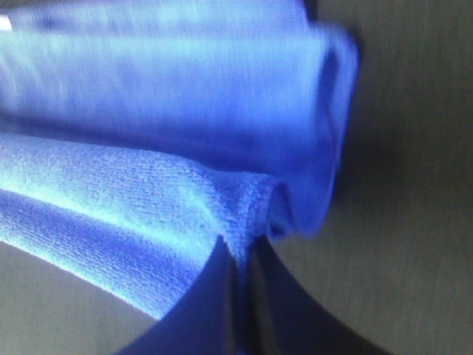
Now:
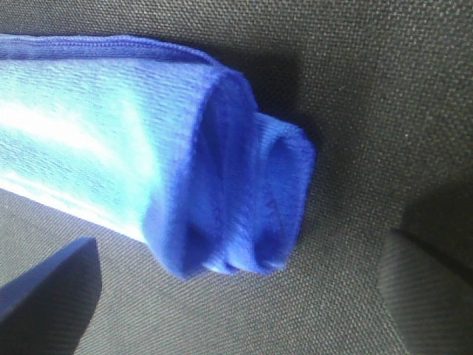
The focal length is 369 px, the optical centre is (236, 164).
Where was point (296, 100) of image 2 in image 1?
[330, 13]
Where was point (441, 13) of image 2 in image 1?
out of view
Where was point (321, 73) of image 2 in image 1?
out of view
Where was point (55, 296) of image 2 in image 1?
on the gripper
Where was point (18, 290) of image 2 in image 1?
on the gripper
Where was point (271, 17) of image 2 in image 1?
out of view
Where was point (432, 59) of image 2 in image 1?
out of view
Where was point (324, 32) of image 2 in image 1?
out of view
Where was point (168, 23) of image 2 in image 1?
out of view
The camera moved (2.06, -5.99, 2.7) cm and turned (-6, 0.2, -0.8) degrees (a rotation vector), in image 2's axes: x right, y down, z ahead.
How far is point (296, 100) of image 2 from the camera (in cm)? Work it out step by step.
Match in image 1: (330, 13)
Lens distortion: small
Corrected for the turn = (330, 13) rotated by (6, -0.2, 0.8) degrees = (336, -33)
Parallax in y = -33 - 100 = -133 px
Pixels from centre = -33 - 164 = -197 px
Depth = (focal length * move down - pixels from centre * move ahead) / parallax = (369 * (-5.99) - (-197) * 2.7) / (-133) = (-2210.31 - (-531.9)) / (-133) = -1678.41 / (-133) = 12.6 cm
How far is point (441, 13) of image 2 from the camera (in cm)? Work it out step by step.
Match in image 1: out of view, so can't triangulate
Depth by eye ≈ 10.1 cm
